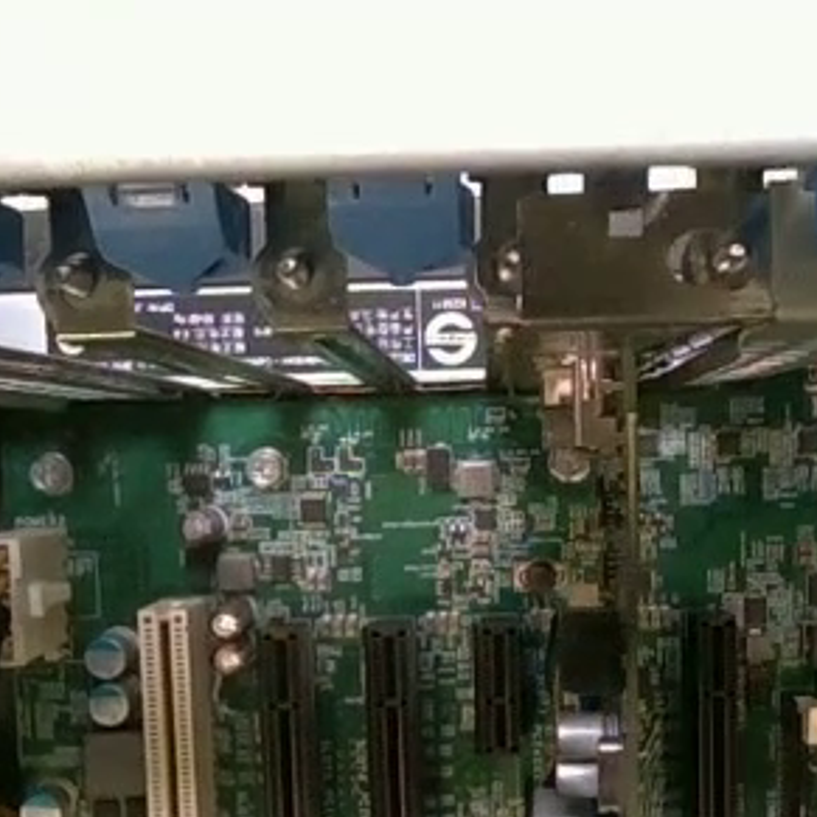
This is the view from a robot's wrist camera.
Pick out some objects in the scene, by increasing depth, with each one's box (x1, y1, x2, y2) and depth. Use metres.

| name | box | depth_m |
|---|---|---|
| cylindrical capacitor | [211, 598, 253, 640] | 0.207 |
| black expansion slot | [472, 615, 528, 755] | 0.209 |
| cylindrical capacitor | [84, 626, 140, 682] | 0.210 |
| cylindrical capacitor | [87, 677, 138, 730] | 0.210 |
| cylindrical capacitor | [182, 505, 230, 550] | 0.211 |

